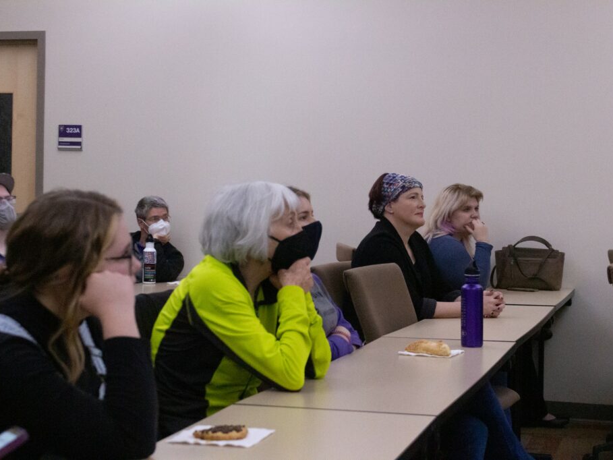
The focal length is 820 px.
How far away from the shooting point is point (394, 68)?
529 centimetres

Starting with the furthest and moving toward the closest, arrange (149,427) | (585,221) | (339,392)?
(585,221) > (339,392) > (149,427)

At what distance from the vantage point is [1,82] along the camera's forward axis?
5866mm

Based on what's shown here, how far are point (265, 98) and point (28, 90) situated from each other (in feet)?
5.73

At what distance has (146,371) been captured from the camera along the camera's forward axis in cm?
141

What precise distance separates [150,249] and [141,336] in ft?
9.64

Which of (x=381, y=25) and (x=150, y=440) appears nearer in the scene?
(x=150, y=440)

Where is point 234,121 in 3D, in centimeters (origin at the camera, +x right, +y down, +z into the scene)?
(-49, -74, 557)

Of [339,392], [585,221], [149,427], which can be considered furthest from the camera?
[585,221]

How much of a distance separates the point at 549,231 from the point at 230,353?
3.41 metres

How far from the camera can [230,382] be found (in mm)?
2162

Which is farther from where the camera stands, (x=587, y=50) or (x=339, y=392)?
(x=587, y=50)

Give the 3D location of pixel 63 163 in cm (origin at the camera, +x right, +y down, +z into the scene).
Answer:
(-172, -47, 581)

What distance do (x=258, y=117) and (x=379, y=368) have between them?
3361mm

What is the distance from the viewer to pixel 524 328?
331cm

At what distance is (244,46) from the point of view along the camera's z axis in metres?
5.54

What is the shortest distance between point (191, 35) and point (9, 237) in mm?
4453

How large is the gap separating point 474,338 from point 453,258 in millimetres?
1577

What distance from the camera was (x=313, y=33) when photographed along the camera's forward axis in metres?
5.42

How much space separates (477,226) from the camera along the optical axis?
15.2 feet

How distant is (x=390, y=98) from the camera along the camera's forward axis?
5296 millimetres

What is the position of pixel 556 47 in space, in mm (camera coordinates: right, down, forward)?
(1530, -1119, 5041)
